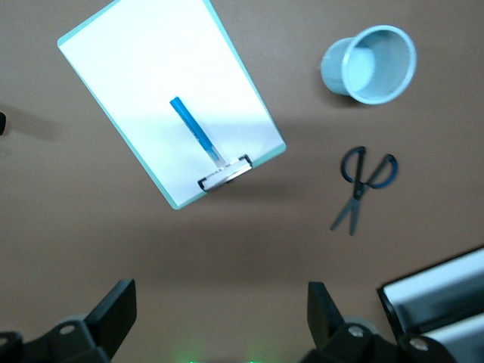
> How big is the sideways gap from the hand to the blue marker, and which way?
Left 5.4 cm.
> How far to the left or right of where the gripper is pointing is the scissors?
Right 20.6 cm.
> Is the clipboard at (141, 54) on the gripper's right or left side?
Left.
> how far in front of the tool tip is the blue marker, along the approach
30.9 cm.
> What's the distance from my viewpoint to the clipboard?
42.9 cm.
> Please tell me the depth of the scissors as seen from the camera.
51.9 cm.
